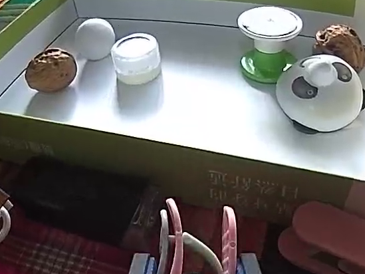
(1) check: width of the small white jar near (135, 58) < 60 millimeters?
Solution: Yep
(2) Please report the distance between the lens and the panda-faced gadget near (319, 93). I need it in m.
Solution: 0.184 meters
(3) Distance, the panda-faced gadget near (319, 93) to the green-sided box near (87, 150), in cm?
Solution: 10.8 centimeters
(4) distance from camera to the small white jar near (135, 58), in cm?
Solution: 21.7 centimeters
